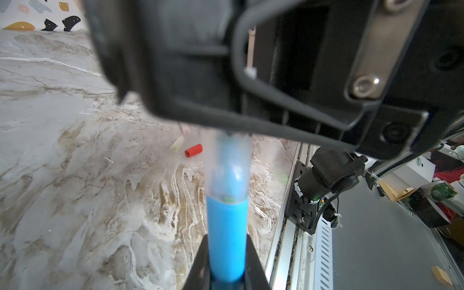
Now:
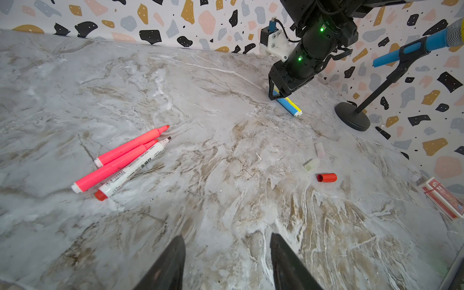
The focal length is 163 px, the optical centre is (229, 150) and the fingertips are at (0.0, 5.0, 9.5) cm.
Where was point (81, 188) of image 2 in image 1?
out of view
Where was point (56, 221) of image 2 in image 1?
out of view
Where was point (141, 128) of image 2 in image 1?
out of view
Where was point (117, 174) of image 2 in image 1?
out of view
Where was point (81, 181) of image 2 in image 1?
out of view
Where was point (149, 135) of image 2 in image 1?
out of view
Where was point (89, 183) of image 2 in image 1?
out of view
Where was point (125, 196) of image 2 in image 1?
out of view
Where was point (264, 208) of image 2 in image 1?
[126, 216]
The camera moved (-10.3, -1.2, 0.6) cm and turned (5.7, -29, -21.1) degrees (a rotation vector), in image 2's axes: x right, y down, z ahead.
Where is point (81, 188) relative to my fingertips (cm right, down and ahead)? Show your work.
Match in image 1: out of view, so can't triangulate
Estimated depth ~ 20.2 cm
Right of the camera ~ -18.4 cm
Down from the camera ~ 4.4 cm
From the fingertips = (right, down, depth) - fingertips = (-18.4, 4.4, 20.2) - (0.0, 5.0, 9.5) = (-18.4, -0.6, 10.7) cm
If I closed now, would that point be between the fingertips? no
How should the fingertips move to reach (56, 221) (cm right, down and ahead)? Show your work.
Match in image 1: out of view, so can't triangulate
Estimated depth ~ 18.8 cm
Right of the camera ~ -20.0 cm
Down from the camera ~ 7.6 cm
From the fingertips = (right, down, depth) - fingertips = (-20.0, 7.6, 18.8) - (0.0, 5.0, 9.5) = (-20.0, 2.6, 9.3) cm
If I closed now, would that point be between the fingertips? no
